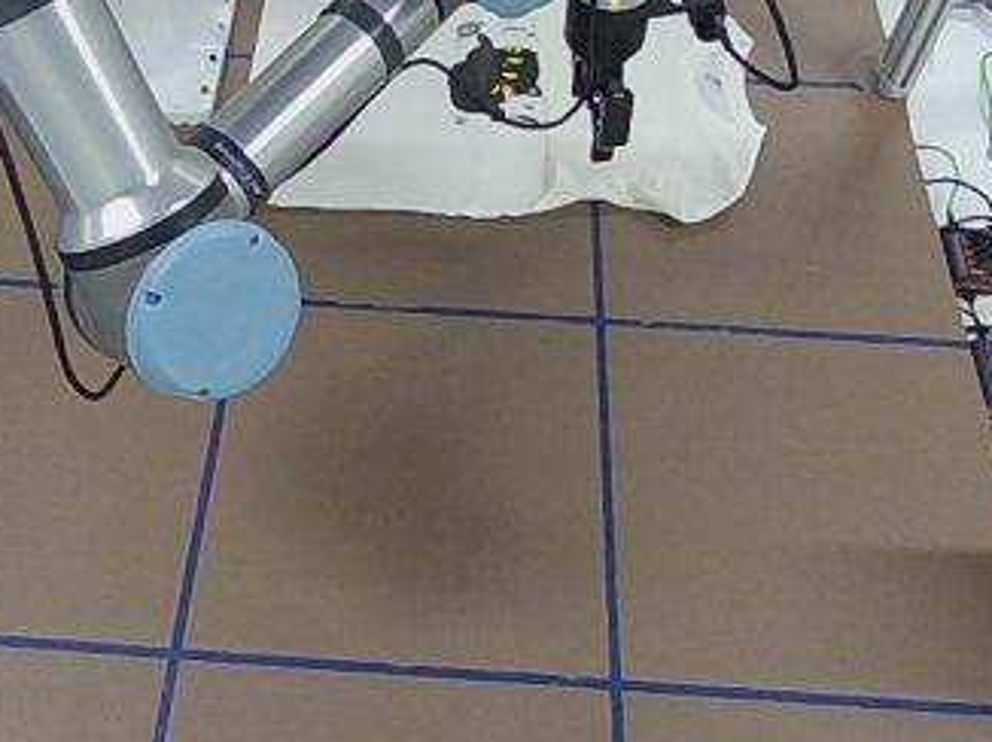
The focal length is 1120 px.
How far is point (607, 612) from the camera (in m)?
1.043
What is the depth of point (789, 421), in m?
1.165
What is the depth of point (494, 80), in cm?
144.8
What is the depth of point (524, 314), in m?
1.238
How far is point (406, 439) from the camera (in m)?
1.148
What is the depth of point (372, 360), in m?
1.199
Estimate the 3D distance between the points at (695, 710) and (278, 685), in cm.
36.9
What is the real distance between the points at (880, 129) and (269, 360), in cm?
100.3
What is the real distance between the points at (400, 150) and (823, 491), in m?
0.624
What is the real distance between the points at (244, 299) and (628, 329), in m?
0.628
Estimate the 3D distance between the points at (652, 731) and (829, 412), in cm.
39.7
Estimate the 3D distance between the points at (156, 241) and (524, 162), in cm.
77.2
